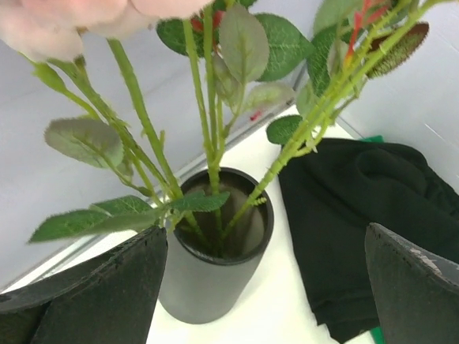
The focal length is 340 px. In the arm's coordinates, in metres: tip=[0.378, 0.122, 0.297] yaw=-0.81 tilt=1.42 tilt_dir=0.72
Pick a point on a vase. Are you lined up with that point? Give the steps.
Vase: pixel (208, 272)
Where the gripper would land if lowered straight down: (203, 329)
Error right in the image ≈ -0.014 m
Error up in the image ≈ 0.008 m
Image right, in the arm's axes = (cos(yaw), sin(yaw)) = (cos(-0.81), sin(-0.81)) = (0.689, -0.724)
Image up, in the arm's axes = (-sin(yaw), cos(yaw)) = (0.724, 0.689)
Move = error right × image right + error up × image up = -0.014 × (0.689, -0.724) + 0.008 × (0.724, 0.689) = (-0.004, 0.016) m
Target = tip + move = (0.378, 0.122) + (-0.004, 0.016) = (0.374, 0.138) m
Distance to move = √((-0.004)² + 0.016²) = 0.016 m
Lined up (within 0.02 m)? 0.016 < 0.02, so yes
